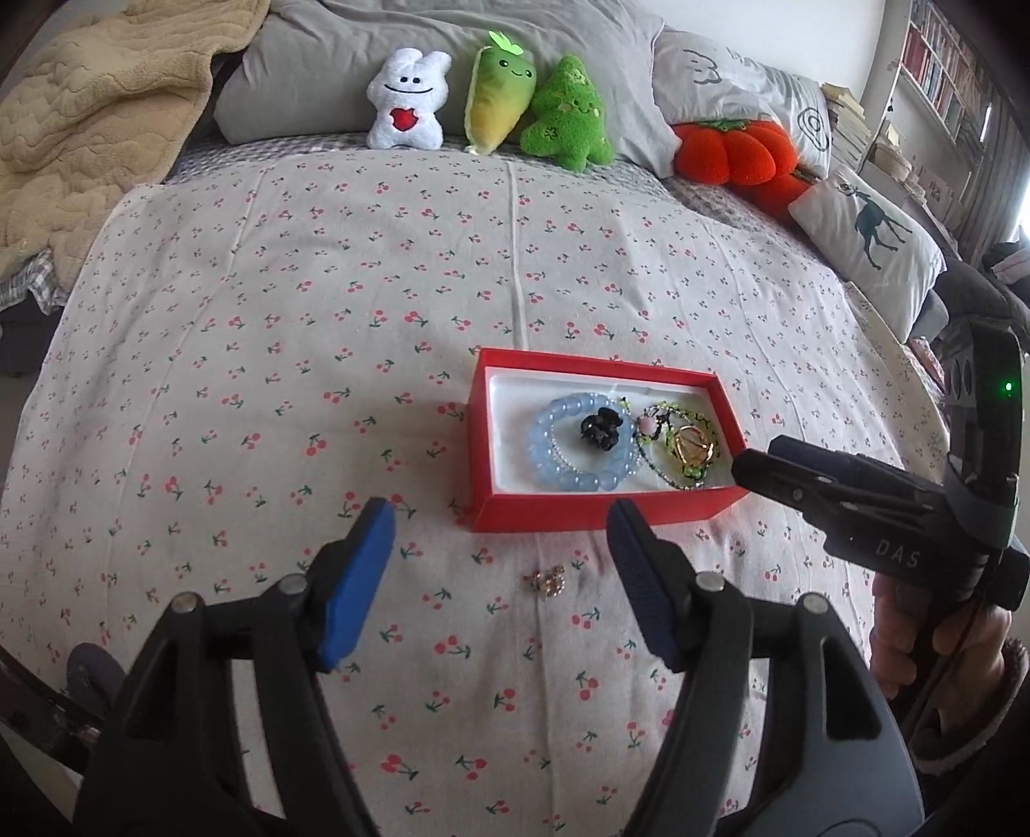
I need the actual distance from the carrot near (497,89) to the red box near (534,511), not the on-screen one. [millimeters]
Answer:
571 millimeters
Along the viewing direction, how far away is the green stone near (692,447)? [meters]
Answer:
0.240 meters
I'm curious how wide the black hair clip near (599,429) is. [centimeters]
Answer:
2.3 centimeters
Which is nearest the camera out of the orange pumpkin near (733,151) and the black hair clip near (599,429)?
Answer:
the black hair clip
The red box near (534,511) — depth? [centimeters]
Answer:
19.4 centimeters
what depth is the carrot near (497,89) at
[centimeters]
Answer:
44.3 centimeters
